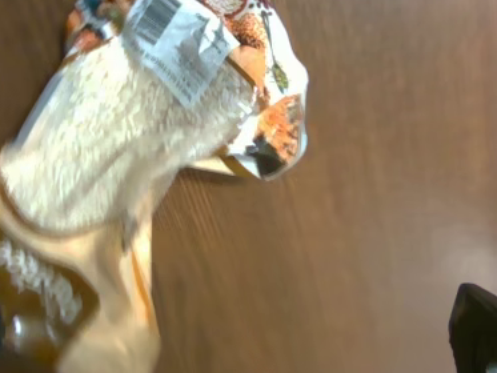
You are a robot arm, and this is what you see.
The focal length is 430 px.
the white barcode label seen at [177, 37] position wrt fingertips ... 2.3 cm to the left, 3.7 cm up and 12.0 cm forward
